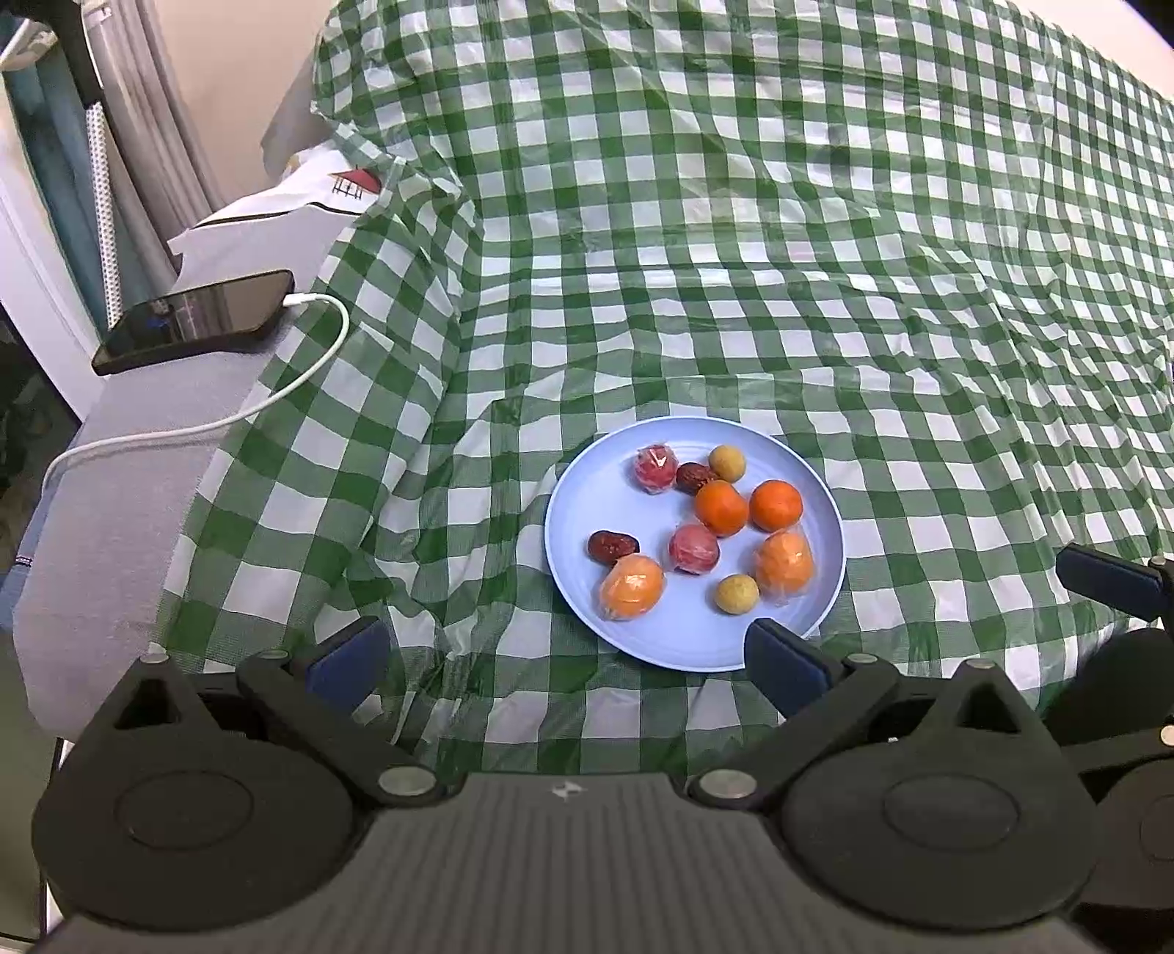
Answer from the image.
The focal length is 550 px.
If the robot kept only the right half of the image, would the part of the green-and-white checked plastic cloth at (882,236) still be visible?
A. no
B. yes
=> B
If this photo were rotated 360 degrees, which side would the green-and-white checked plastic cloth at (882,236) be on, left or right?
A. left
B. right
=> B
